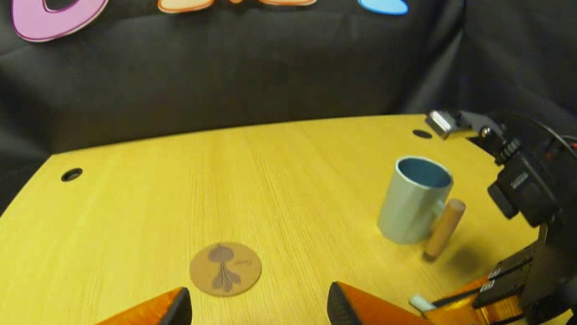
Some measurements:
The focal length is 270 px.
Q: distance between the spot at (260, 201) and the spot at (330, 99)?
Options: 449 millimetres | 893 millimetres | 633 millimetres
449 millimetres

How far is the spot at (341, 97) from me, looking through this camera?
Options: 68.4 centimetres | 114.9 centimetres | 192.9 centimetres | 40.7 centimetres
68.4 centimetres

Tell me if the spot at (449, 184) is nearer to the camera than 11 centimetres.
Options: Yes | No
No

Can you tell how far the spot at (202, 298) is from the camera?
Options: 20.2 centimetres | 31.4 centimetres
20.2 centimetres

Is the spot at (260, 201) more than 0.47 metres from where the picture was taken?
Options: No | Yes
No

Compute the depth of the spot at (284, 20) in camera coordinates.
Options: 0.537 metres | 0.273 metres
0.537 metres

